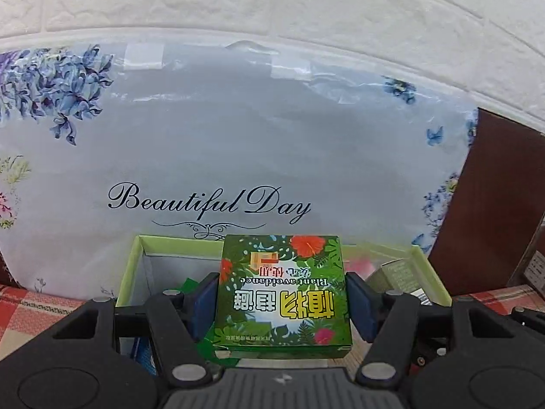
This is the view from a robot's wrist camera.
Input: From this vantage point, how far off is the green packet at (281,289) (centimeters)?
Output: 13.3 cm
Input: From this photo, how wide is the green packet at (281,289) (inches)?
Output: 2.2 in
